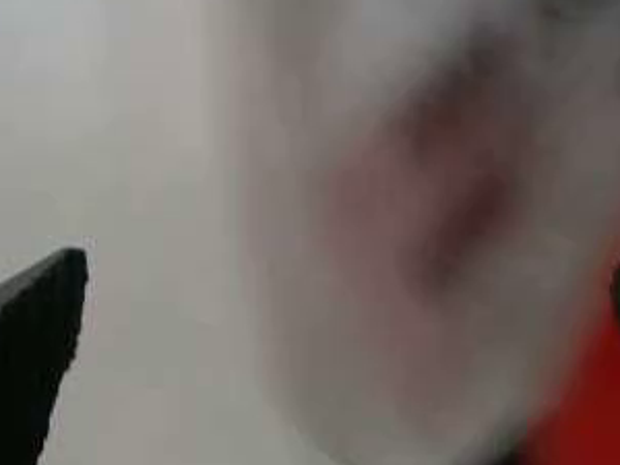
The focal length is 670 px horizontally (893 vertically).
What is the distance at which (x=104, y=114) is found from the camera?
0.975 ft

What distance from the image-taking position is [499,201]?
14.11 inches

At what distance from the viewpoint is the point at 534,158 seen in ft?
1.212

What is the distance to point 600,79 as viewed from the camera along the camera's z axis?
15.31 inches

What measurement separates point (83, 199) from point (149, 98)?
46 mm

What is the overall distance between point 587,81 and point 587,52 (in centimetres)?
1.3

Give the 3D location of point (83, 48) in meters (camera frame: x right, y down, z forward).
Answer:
(-0.096, -0.058, 0.286)

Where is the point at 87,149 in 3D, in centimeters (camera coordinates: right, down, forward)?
(-9.9, -2.7, 29.7)

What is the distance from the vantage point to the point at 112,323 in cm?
32.5

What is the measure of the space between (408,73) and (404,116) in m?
0.014

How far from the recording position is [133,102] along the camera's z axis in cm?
30.2

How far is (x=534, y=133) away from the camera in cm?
36.4

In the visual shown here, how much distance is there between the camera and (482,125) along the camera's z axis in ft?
1.109

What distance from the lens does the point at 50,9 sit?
275 millimetres

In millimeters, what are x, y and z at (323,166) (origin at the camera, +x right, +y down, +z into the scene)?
(5, -20, 283)

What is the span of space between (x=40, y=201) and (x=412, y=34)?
0.173m
